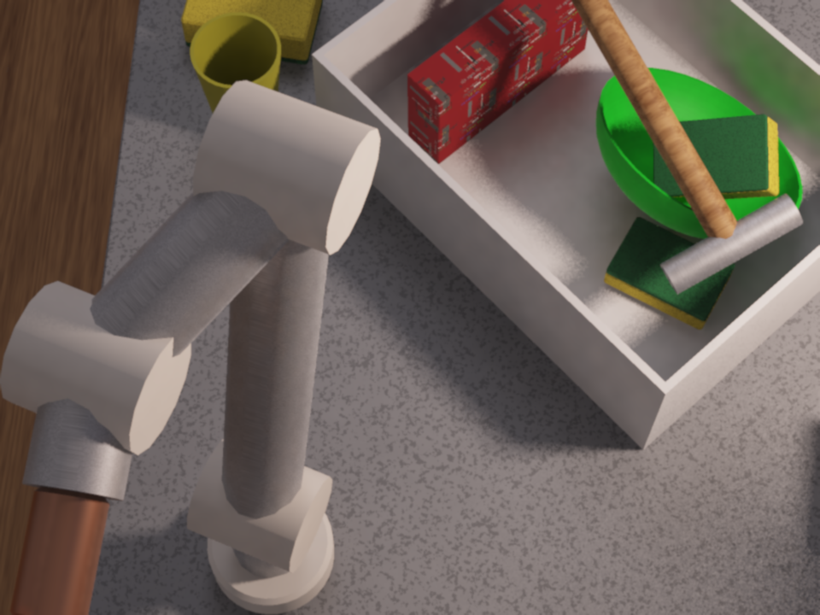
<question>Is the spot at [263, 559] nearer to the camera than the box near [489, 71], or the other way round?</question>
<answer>The spot at [263, 559] sits closer.</answer>
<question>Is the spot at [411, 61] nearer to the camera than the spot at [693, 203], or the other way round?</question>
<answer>The spot at [693, 203] sits closer.</answer>
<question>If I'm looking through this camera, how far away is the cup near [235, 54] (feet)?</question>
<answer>4.6 feet.</answer>
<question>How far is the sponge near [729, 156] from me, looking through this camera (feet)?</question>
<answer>I'd say 4.3 feet.</answer>
